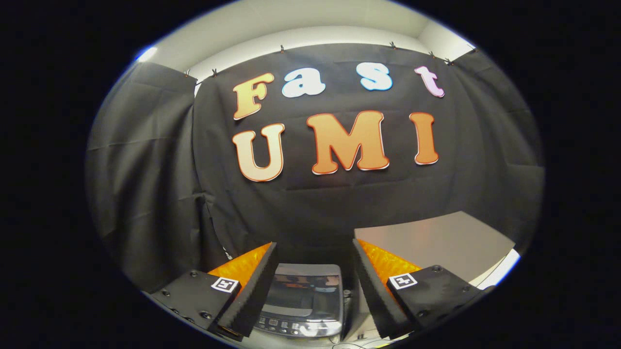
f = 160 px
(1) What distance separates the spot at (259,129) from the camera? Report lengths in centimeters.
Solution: Measured from the camera, the spot at (259,129) is 73.8 centimeters away.
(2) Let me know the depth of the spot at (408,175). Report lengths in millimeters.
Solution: Seen from the camera, the spot at (408,175) lies at a depth of 643 millimeters.
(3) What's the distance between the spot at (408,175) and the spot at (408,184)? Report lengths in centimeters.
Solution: The spot at (408,175) and the spot at (408,184) sit about 5.4 centimeters from each other.
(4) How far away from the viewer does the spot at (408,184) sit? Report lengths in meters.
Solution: Seen from the camera, the spot at (408,184) lies at a depth of 0.649 meters.
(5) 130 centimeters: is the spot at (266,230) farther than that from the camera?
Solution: Nope
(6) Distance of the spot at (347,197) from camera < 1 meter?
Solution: Yep
